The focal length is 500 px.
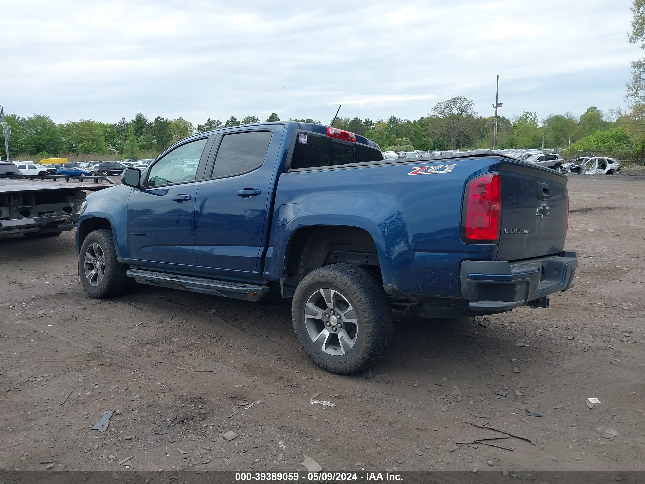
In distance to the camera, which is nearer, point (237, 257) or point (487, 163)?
point (487, 163)

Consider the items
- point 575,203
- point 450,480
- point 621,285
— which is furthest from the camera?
point 575,203

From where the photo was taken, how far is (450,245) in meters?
3.41

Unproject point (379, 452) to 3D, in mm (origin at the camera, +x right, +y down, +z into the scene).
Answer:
(334, 1240, 2947)

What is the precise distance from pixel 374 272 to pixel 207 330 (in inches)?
76.0

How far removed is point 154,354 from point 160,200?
5.58 ft

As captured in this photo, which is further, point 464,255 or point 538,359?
point 538,359

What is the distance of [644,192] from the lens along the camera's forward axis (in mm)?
19359

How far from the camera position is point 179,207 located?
16.9 feet

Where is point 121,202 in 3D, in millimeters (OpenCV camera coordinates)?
(-2354, -460, 5867)

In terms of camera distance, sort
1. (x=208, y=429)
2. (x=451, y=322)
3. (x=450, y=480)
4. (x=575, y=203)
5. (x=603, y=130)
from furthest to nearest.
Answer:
(x=603, y=130)
(x=575, y=203)
(x=451, y=322)
(x=208, y=429)
(x=450, y=480)

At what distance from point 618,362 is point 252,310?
3603mm

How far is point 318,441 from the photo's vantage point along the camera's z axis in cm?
308

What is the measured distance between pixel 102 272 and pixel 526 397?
490 centimetres

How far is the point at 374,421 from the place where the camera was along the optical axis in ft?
10.9

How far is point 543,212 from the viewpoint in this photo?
12.9ft

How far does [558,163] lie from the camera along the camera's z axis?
104 ft

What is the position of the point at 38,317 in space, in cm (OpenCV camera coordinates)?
(-312, 83, 549)

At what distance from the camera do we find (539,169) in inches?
154

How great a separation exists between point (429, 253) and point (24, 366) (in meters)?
3.44

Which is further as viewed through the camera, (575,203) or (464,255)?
(575,203)

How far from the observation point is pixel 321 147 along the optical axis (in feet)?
16.3

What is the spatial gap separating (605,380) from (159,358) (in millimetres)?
3673
